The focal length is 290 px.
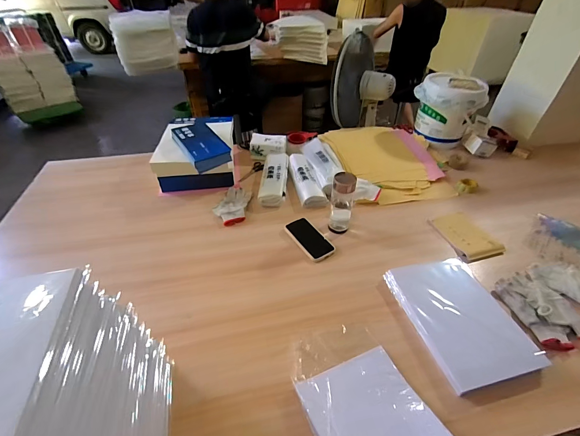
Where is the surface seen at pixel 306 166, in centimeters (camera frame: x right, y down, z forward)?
(6.5, -19.6, 111.6)

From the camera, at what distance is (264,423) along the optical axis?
52.6 centimetres

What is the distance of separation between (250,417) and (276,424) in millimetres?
51

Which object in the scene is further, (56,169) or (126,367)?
(56,169)

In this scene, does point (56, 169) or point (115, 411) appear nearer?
point (115, 411)

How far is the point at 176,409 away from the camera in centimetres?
53.7

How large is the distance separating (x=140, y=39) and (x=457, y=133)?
211.8 cm

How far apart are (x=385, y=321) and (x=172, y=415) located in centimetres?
47.6

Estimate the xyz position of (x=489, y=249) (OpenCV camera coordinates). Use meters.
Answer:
(0.584, 0.091, 0.855)

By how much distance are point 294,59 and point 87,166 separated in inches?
74.25

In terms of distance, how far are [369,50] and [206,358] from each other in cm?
151.7

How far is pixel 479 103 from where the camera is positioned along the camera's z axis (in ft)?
3.918

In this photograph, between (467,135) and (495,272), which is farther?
(467,135)

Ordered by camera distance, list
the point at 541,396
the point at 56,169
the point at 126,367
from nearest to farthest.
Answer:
1. the point at 126,367
2. the point at 541,396
3. the point at 56,169

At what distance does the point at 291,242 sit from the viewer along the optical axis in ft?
2.821

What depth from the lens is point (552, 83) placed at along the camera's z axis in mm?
1228

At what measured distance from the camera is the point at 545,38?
1.218 m

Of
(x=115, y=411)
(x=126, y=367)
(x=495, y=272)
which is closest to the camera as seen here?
(x=115, y=411)

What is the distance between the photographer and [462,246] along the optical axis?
0.869 metres

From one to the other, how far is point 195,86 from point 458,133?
2.025 meters

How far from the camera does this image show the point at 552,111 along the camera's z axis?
124.7 cm

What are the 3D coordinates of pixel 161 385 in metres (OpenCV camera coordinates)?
(-0.240, 0.314, 0.548)

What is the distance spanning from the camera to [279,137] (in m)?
1.216
